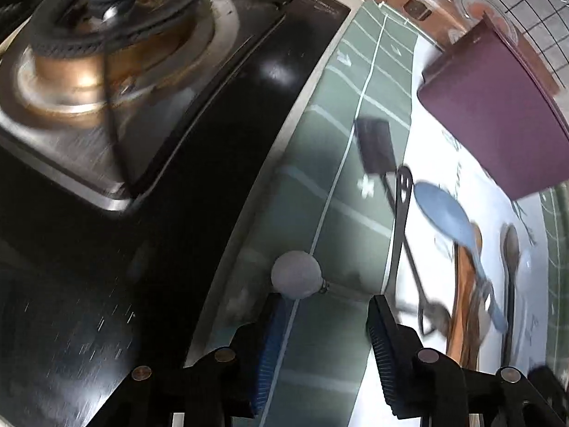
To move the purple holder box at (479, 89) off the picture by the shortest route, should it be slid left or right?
Right

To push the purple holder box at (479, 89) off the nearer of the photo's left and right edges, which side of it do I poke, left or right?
Left

